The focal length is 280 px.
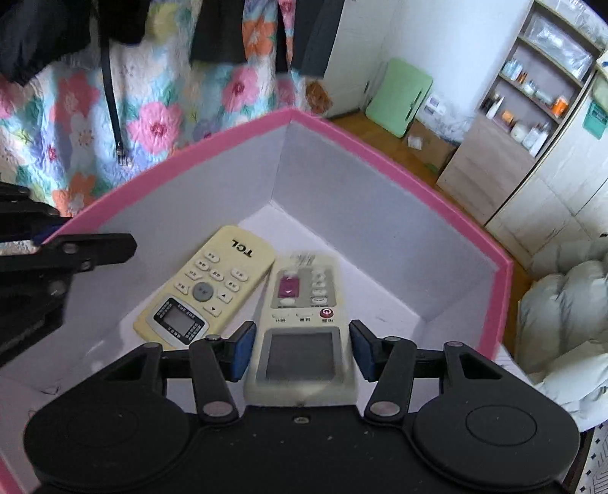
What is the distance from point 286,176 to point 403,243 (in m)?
0.12

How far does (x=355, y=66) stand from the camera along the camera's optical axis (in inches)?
61.48

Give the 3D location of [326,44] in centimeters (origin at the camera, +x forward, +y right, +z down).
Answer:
(57.9, 6.1, -57.8)

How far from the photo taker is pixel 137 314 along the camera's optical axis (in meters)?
0.19

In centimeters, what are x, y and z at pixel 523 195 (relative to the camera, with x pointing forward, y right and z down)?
(128.3, 131.9, -41.2)

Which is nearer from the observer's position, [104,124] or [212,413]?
[212,413]

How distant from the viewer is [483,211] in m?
1.56

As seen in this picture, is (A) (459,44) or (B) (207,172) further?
(A) (459,44)

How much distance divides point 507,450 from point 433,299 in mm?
202

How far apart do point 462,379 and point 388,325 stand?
0.571 ft

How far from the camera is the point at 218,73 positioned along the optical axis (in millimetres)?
672

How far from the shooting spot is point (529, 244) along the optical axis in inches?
54.64

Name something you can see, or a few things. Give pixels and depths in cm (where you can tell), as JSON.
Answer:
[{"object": "floral quilt", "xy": [76, 106]}, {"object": "yellow TCL remote", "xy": [207, 288], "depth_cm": 19.8}, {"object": "magenta button", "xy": [288, 287], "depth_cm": 16.8}, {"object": "pink-rimmed box", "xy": [395, 182], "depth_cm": 18.7}]

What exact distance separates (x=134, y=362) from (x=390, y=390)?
7.7 cm

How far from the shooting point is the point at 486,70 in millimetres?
1204

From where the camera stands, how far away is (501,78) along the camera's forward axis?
3.633 feet

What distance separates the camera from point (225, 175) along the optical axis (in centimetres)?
18.5

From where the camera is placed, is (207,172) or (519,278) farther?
(519,278)
